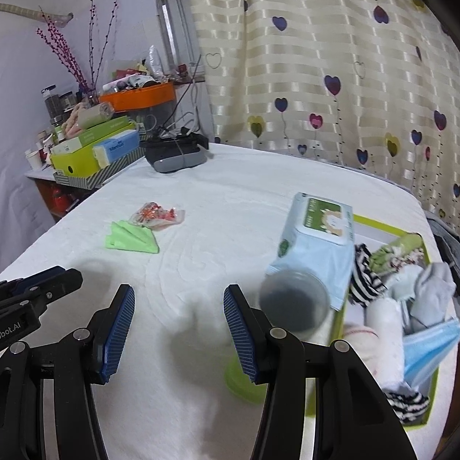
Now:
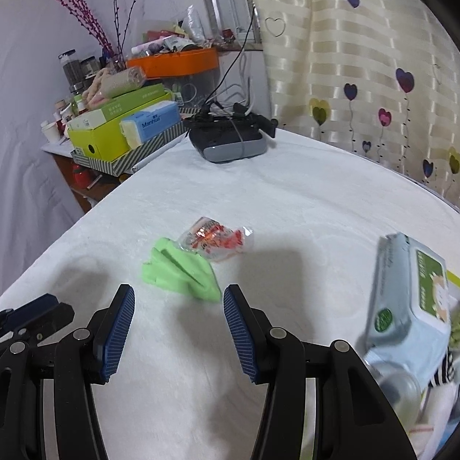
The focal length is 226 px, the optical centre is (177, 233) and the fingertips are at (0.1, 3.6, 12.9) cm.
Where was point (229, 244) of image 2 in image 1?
[165, 217]
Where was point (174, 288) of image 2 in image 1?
[127, 247]
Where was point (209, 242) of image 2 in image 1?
[150, 216]
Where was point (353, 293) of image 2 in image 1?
[263, 241]
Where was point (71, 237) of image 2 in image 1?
[54, 230]
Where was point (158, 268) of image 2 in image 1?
[116, 236]
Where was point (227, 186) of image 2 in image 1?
[170, 186]
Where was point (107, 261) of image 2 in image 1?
[81, 241]
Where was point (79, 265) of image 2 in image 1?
[61, 246]
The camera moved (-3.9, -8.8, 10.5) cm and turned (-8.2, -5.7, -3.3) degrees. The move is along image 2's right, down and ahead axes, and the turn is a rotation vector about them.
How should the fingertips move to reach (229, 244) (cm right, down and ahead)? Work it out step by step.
Match in image 1: (165, 217)
Lens distortion: small
Without the rotation = (165, 217) rotated by (8.2, 5.7, 3.3) degrees = (189, 184)
Shift in y = 184 − 244 = -60 px
Pixels from centre = 184 − 233 = -49 px
Depth = (focal length × move down − pixels from centre × move ahead) ÷ shift = (226 × (-8.8) − (-49) × 10.5) ÷ (-60) = (-1988.8 − (-514.5)) ÷ (-60) = -1474.3 ÷ (-60) = 24.6 cm
Right of the camera = (x − centre x) × depth ÷ focal length = (229 − 177) × 24.6 ÷ 226 = 5.7 cm
Down from the camera = (y − centre y) × depth ÷ focal length = (244 − 233) × 24.6 ÷ 226 = 1.2 cm
Offset = (right, down, depth) − fingertips = (5.7, 1.2, 24.6) − (0.1, 3.6, 12.9) = (5.6, -2.4, 11.7) cm
Between the fingers? no
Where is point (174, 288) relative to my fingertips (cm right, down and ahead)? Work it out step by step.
Match in image 1: (127, 247)
Lens distortion: small
Without the rotation = (127, 247) rotated by (8.2, 5.7, 3.3) degrees = (150, 212)
Shift in y = 212 − 288 = -76 px
Pixels from centre = 212 − 233 = -21 px
Depth = (focal length × move down − pixels from centre × move ahead) ÷ shift = (226 × (-8.8) − (-21) × 10.5) ÷ (-76) = (-1988.8 − (-220.5)) ÷ (-76) = -1768.3 ÷ (-76) = 23.3 cm
Right of the camera ≈ -0.2 cm
Down from the camera ≈ 5.8 cm
Offset = (right, down, depth) − fingertips = (-0.2, 5.8, 23.3) − (0.1, 3.6, 12.9) = (-0.3, 2.2, 10.4) cm
Between the fingers? no
